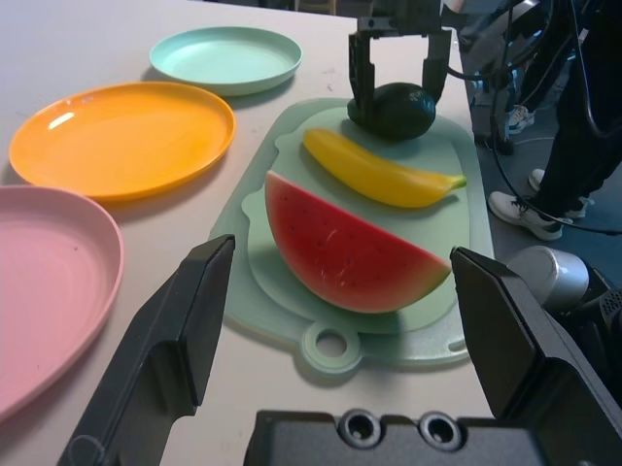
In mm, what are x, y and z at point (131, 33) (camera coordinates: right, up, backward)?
(-279, 314, -591)

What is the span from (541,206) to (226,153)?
140.9 cm

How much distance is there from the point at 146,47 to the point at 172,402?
601mm

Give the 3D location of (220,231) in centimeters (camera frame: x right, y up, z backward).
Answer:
(-7.4, 0.3, -31.1)

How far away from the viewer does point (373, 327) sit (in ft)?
0.827

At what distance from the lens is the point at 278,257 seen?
29.2 cm

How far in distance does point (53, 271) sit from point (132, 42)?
0.438 metres

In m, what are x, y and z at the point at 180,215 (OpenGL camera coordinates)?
(-0.111, 0.017, -0.325)

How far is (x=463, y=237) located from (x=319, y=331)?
150 millimetres

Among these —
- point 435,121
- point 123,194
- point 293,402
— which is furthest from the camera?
point 435,121

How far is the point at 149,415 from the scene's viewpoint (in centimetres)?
7.6

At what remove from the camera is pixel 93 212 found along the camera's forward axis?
28.6 centimetres

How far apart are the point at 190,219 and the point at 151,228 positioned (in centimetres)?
3.1

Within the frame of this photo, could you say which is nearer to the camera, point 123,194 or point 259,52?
point 123,194

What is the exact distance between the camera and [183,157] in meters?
0.370

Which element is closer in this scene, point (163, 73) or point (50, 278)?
point (50, 278)

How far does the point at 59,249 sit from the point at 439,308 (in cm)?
28.2

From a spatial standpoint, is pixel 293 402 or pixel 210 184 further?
pixel 210 184

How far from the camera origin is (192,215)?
326 mm

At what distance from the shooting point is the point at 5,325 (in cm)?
24.4

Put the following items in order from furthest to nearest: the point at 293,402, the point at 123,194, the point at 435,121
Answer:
the point at 435,121
the point at 123,194
the point at 293,402

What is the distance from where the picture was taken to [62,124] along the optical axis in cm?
38.7

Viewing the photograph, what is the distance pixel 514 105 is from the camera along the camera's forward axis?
172.5cm
